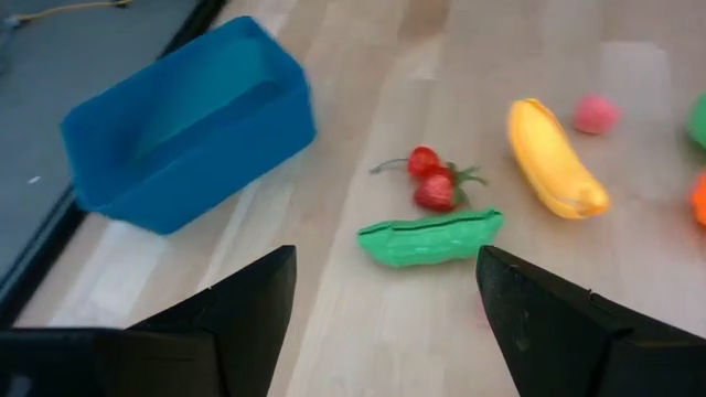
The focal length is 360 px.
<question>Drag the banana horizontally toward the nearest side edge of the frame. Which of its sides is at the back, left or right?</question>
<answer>left</answer>
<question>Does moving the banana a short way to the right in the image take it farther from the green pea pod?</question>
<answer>yes</answer>
